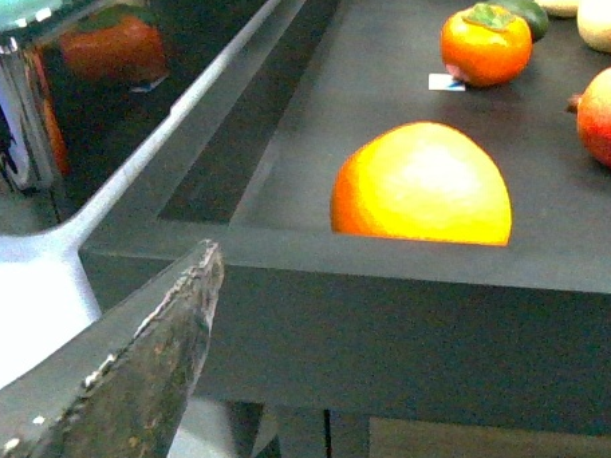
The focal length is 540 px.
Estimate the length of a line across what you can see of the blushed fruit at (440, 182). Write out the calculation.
Physical span ≈ 8.7 cm
Edges: (338, 175), (507, 187)
Span in the image = √((507 − 338)² + (187 − 175)²) = 169 px
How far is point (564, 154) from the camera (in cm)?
42.4
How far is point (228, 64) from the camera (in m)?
0.391
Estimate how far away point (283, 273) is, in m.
0.210
